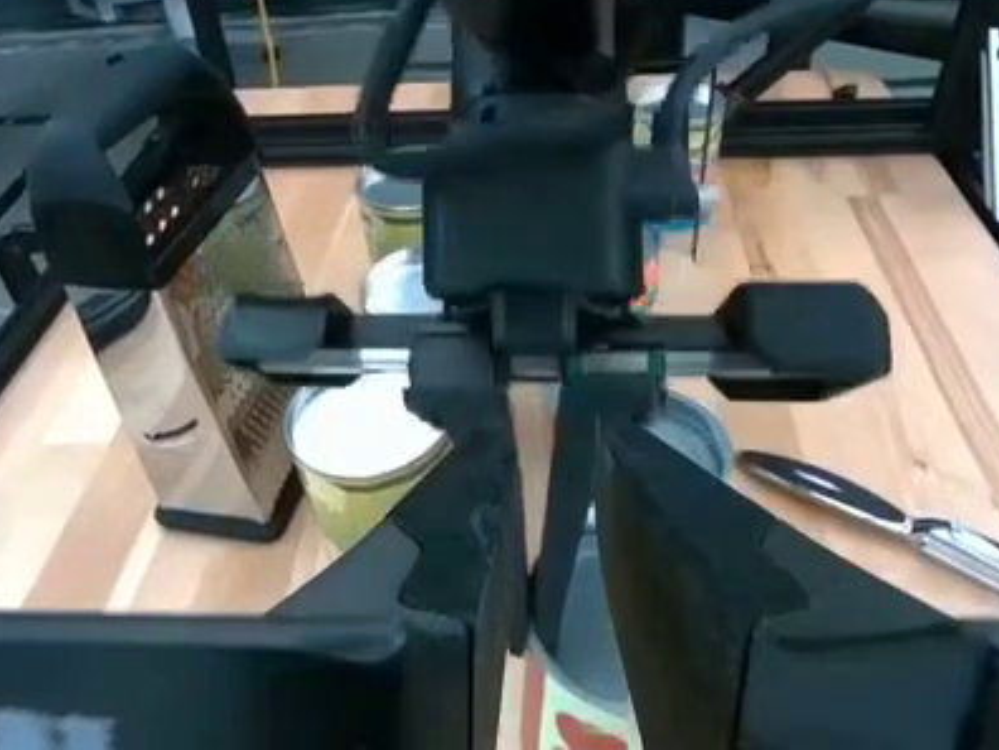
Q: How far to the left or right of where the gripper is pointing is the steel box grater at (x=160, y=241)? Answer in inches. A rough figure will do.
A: 6 left
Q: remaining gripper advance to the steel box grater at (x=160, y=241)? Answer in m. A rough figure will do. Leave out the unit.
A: 0.24
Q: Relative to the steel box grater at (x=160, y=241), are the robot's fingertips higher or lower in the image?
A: Lower
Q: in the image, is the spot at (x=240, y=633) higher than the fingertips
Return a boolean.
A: False
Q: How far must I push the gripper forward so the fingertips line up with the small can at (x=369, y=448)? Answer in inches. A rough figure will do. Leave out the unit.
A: 7
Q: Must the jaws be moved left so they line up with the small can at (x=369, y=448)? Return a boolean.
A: True
